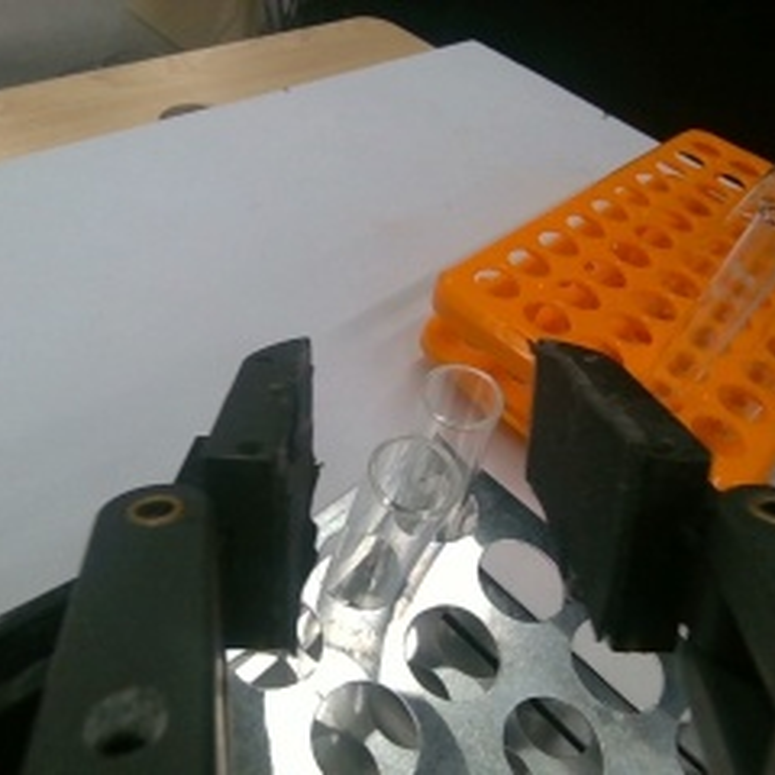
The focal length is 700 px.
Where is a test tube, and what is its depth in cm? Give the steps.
Location: (766, 250)
Opposite edges: (705, 288), (746, 319)
Size in pixels = √((746 - 705)² + (319 - 288)²) = 51 px
True size ≈ 1.5 cm
Depth = focal length · true size / size in pixels = 700 · 1.5 / 51 = 20.6 cm
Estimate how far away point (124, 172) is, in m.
0.342
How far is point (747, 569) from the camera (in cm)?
6.4
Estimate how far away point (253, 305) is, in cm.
29.4
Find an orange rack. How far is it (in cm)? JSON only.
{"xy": [592, 282], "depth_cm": 26.5}
